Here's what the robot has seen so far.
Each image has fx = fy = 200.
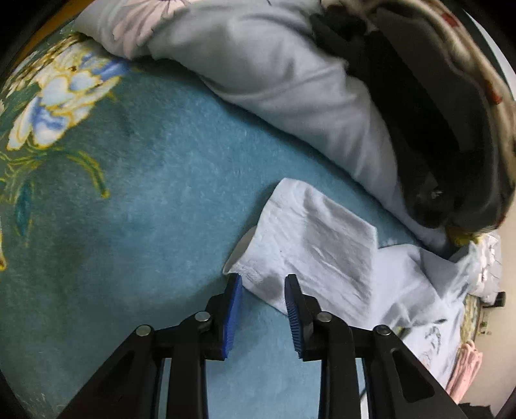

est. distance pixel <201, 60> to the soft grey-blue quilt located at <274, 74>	60 millimetres
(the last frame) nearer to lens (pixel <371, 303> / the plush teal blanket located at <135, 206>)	the plush teal blanket located at <135, 206>
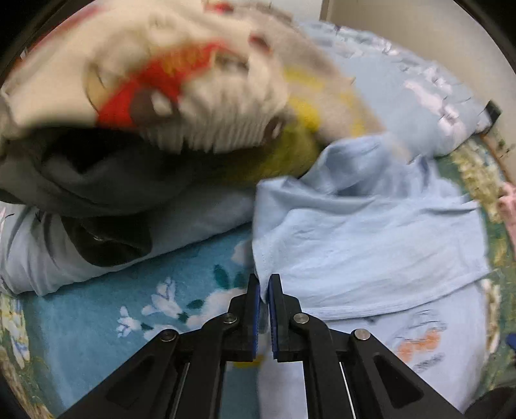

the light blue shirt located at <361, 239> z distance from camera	155 millimetres
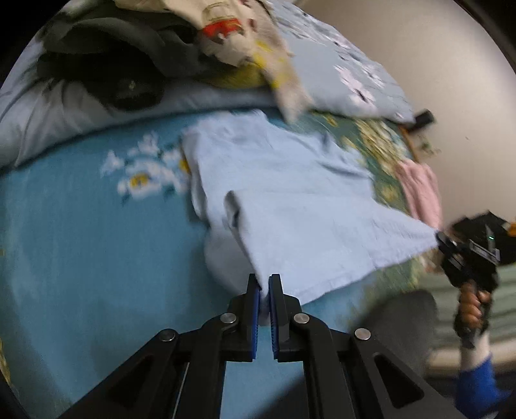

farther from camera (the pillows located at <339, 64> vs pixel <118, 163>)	the pillows located at <339, 64>
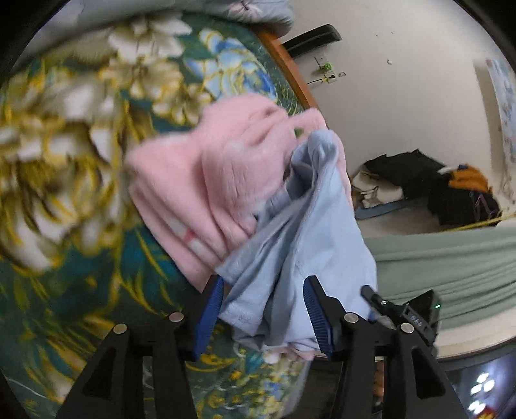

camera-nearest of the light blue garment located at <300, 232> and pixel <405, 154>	the light blue garment located at <300, 232>
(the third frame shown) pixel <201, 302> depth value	183 millimetres
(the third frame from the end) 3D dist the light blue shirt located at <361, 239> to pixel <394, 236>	41 millimetres
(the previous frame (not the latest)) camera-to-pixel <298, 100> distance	315 millimetres
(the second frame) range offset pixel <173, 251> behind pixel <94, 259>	54 millimetres
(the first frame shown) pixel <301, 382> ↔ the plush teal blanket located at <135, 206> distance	179 millimetres
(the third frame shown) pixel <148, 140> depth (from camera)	195 millimetres
